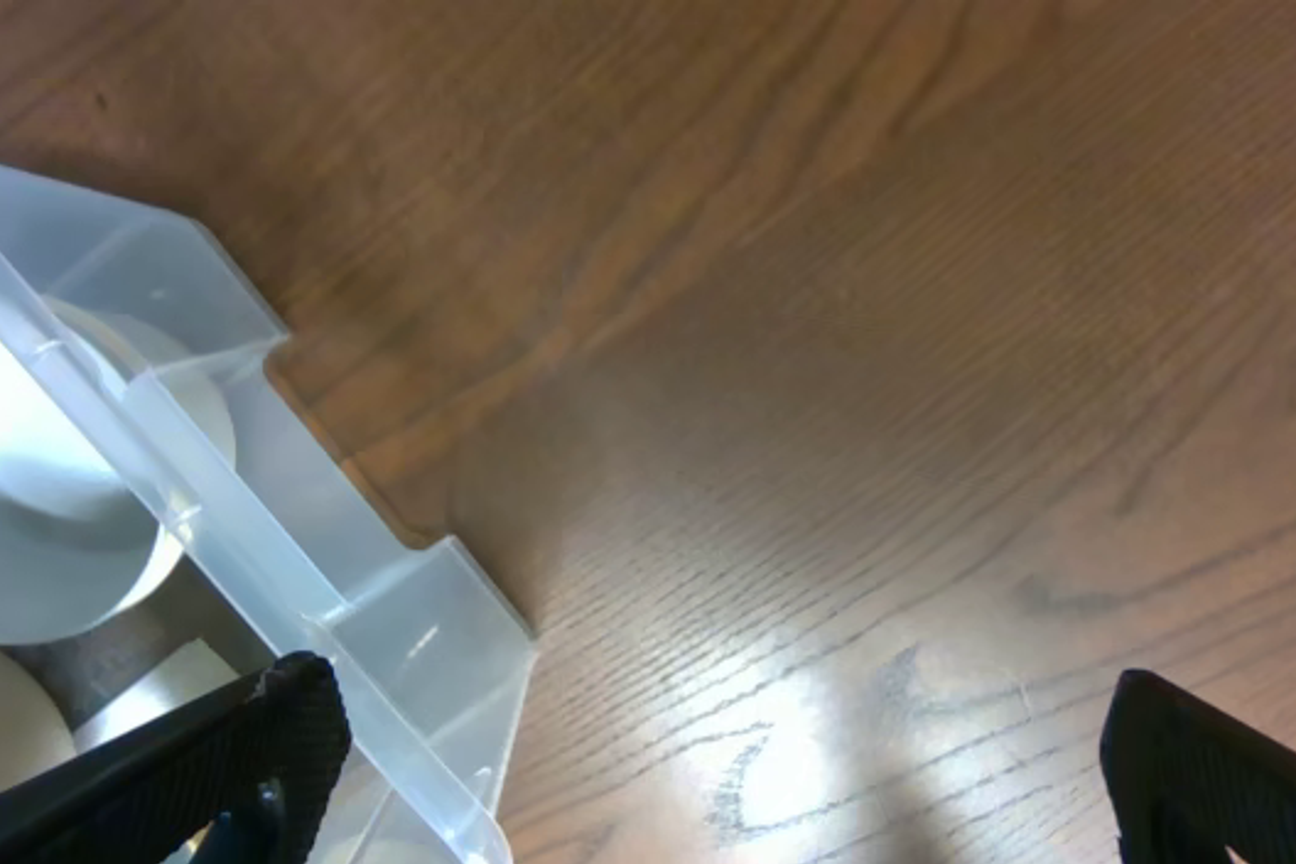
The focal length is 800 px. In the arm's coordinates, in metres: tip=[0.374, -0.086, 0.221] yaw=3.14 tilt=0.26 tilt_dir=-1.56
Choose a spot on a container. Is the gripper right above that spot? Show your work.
Container: pixel (406, 609)
Spot straight below the gripper: (718, 430)
Error right in the picture ≈ -0.113 m
Error up in the picture ≈ -0.059 m
Picture right, in the arm's axes = (cos(yaw), sin(yaw)) = (cos(3.14), sin(3.14)) = (-1.000, 0.002)
Picture up, in the arm's axes = (-sin(yaw), cos(yaw)) = (-0.002, -1.000)
Move = error right * picture right + error up * picture up = -0.113 * (-1.000, 0.002) + (-0.059) * (-0.002, -1.000) = (0.113, 0.059) m
Target = tip + move = (0.374, -0.086) + (0.113, 0.059) = (0.487, -0.027) m
Distance to move = sqrt(0.113^2 + 0.059^2) = 0.127 m
Lined up (within 0.02 m)? 0.127 >= 0.02, so no
